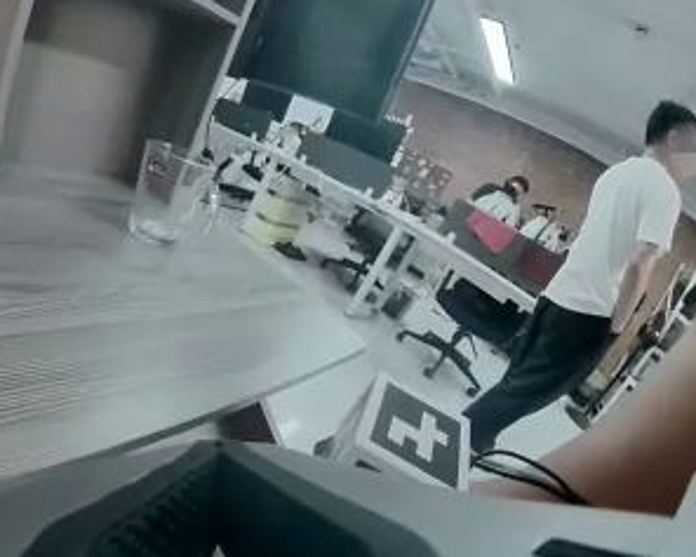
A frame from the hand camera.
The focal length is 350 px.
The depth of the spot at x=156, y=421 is 16.0 cm.
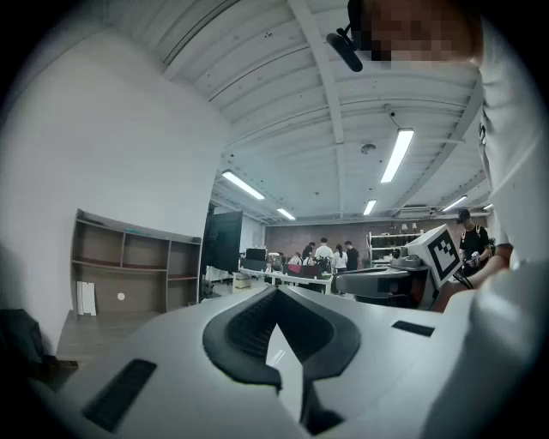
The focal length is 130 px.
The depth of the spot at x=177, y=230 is 91.5 cm.
